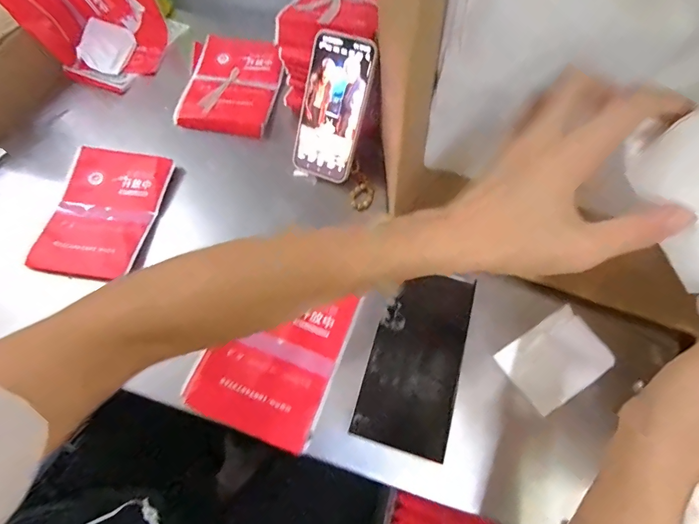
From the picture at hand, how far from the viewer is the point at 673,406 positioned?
0.205 meters

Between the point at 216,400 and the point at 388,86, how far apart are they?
1.217ft

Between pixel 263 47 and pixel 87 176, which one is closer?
pixel 87 176

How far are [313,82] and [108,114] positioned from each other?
32.0 centimetres

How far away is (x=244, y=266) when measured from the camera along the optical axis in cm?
23.2

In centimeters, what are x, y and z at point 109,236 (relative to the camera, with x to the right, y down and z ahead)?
(-28.1, -3.0, 43.2)

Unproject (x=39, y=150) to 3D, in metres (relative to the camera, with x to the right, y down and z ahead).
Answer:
(-0.411, -0.147, 0.491)

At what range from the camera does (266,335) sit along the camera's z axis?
14.74 inches

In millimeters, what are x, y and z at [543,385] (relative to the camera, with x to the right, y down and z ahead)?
(177, 113, 338)

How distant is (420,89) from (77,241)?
1.418ft

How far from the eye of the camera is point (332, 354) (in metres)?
0.368

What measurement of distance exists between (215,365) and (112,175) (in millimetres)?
280

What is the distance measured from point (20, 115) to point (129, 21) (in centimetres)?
21.0

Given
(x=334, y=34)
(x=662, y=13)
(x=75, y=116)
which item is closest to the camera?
(x=662, y=13)

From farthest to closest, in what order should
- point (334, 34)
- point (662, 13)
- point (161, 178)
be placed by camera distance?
point (161, 178), point (334, 34), point (662, 13)

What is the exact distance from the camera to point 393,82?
0.409 metres

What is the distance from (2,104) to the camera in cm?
50.4

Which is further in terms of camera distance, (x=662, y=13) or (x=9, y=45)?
(x=9, y=45)

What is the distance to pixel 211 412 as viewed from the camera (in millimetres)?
351

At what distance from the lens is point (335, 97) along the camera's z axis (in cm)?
42.1

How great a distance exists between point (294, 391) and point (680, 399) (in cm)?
28.5

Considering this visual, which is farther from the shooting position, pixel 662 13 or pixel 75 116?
pixel 75 116

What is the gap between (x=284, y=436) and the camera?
13.37 inches
